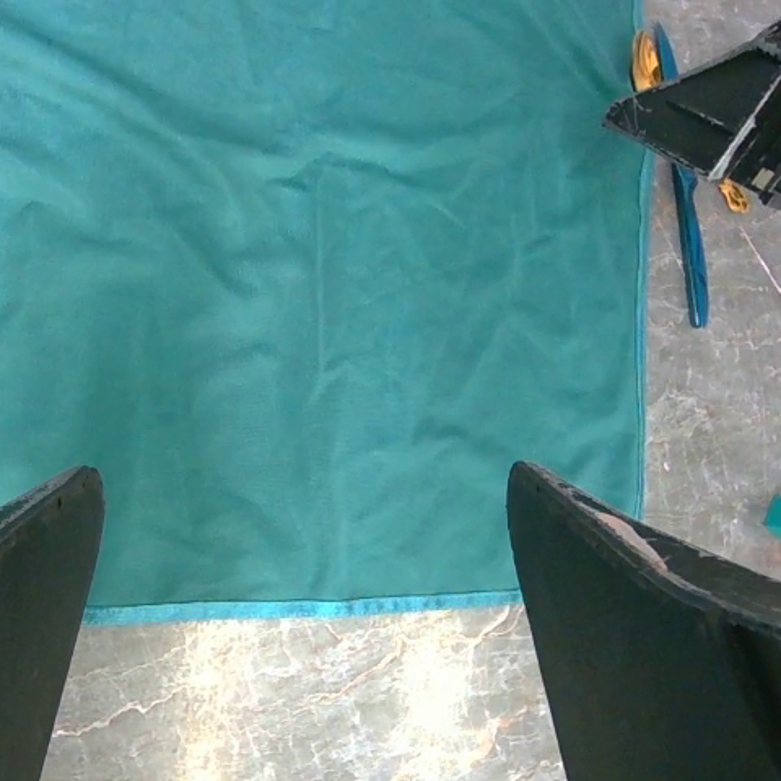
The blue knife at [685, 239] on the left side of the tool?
No.

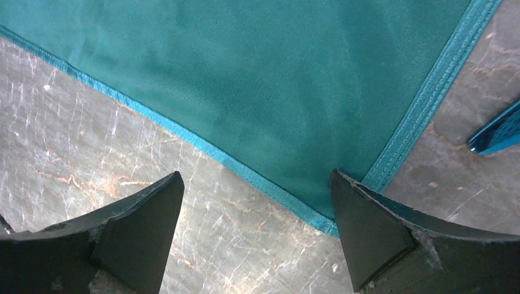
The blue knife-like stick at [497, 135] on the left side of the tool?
No.

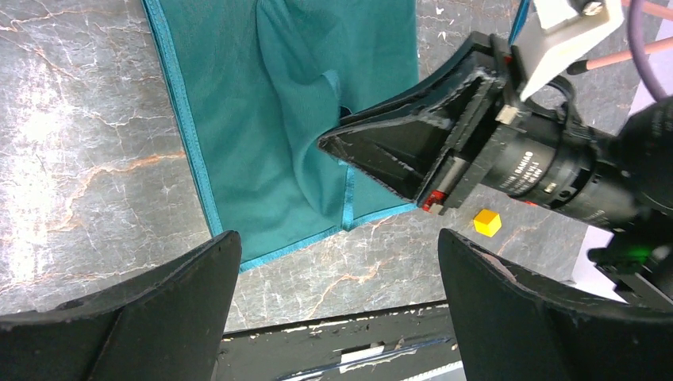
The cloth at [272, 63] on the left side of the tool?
Yes.

